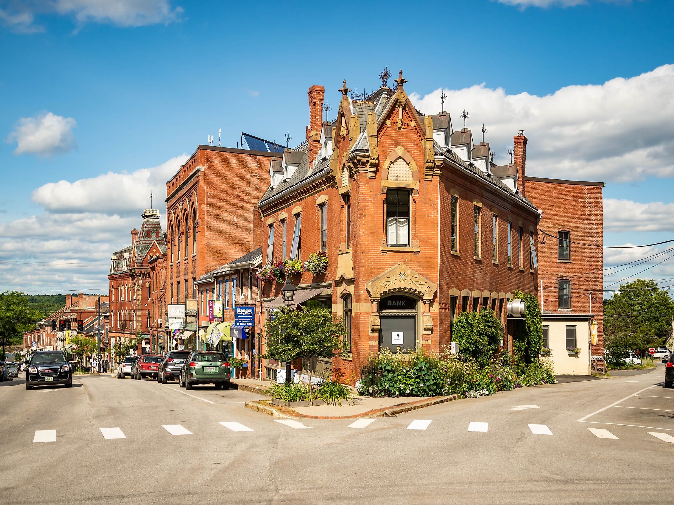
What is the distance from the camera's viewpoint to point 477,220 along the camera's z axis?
1109 inches

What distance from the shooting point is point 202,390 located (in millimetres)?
29304

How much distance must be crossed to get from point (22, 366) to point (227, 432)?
116 feet

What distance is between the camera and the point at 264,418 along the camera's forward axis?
57.0ft

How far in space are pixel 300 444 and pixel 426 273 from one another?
469 inches

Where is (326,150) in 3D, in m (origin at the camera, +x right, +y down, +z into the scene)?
(-0.45, -4.45, 28.58)

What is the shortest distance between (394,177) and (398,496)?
16162 millimetres

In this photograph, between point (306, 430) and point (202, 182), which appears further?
point (202, 182)

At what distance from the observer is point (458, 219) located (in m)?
25.8

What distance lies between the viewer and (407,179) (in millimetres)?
23667

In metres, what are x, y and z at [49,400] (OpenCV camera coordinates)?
(-10.17, 5.25, 23.15)

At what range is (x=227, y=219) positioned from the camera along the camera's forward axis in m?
50.5

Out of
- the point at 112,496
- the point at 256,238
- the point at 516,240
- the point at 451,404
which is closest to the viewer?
the point at 112,496

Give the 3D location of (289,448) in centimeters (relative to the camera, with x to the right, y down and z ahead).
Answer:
(-88, 364, 1216)

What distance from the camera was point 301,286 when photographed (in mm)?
29166

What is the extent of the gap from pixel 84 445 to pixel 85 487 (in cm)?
393

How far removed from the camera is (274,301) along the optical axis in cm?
3246

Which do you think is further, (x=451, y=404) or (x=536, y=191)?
(x=536, y=191)

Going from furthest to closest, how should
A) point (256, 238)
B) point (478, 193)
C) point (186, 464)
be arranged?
point (256, 238)
point (478, 193)
point (186, 464)

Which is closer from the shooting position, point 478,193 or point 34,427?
point 34,427

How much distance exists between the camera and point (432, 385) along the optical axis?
69.6 ft

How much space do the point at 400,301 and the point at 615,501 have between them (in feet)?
49.7

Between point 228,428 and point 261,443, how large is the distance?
8.55 feet
